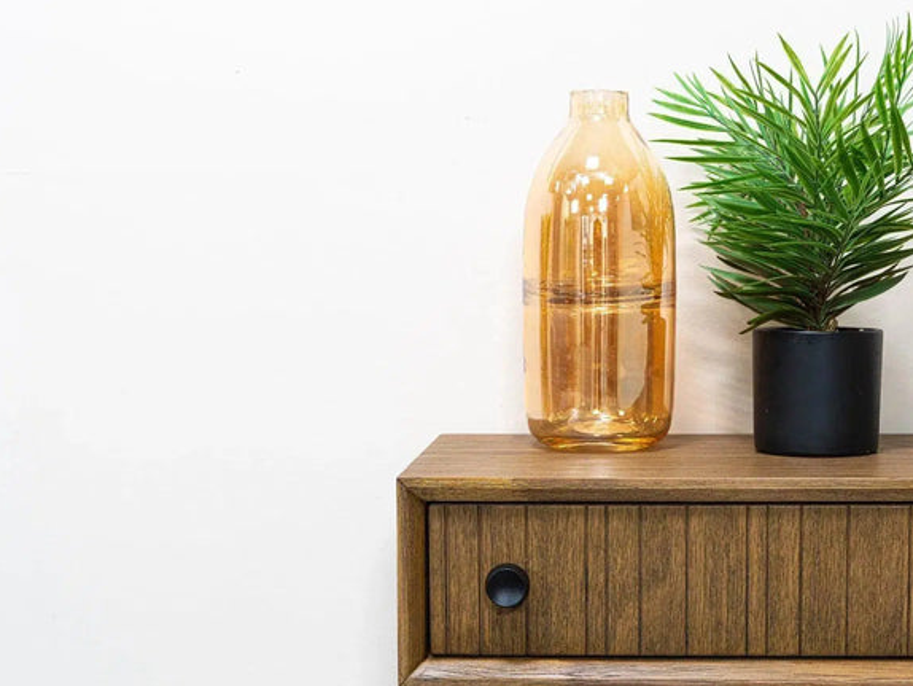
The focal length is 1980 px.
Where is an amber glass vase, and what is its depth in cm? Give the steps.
Pixel: (598, 285)
Endpoints: (598, 91), (598, 448)
Size in the image = 448 - 91 = 357 px
True size: about 29.2 cm
Depth = focal length * true size / size in the image = 1980 * 29.2 / 357 = 161.9 cm
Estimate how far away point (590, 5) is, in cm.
174.6
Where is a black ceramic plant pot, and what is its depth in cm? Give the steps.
Pixel: (816, 392)
Endpoints: (756, 449), (881, 331)
Size in the image = sqrt((881 - 756)^2 + (449 - 331)^2) = 172 px
True size: about 13.7 cm
Depth = focal length * true size / size in the image = 1980 * 13.7 / 172 = 157.7 cm
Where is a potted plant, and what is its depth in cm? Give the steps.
Pixel: (818, 218)
Endpoints: (802, 454), (843, 37)
Size in the image = sqrt((843 - 802)^2 + (454 - 37)^2) = 419 px
True size: about 33.5 cm
Depth = focal length * true size / size in the image = 1980 * 33.5 / 419 = 158.3 cm
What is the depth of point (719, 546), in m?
1.489
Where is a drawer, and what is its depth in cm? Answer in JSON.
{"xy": [781, 580], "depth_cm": 149.3}
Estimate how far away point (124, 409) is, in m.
1.803
